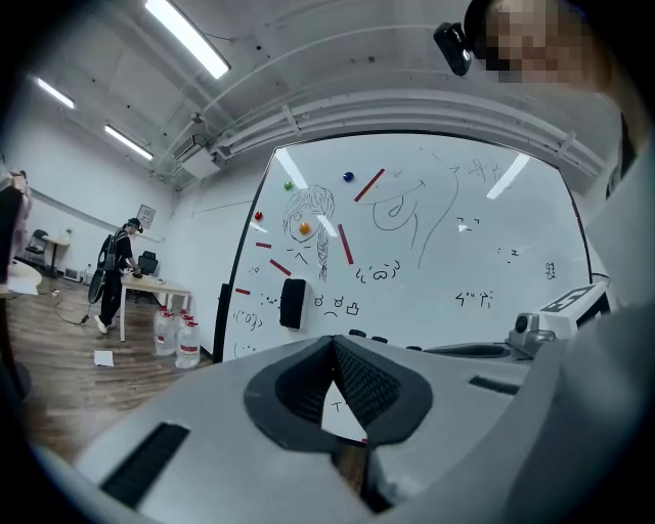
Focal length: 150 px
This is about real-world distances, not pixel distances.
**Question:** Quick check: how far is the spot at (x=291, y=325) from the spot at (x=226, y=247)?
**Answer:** 1950 millimetres

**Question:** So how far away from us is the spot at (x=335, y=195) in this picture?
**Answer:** 403 millimetres

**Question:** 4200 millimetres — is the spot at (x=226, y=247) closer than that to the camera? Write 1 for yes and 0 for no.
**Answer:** 1

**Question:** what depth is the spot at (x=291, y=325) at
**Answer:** 322 millimetres

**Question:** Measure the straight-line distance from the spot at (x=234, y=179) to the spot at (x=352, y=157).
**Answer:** 2578 millimetres

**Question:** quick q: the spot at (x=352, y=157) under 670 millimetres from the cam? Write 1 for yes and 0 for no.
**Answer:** 1

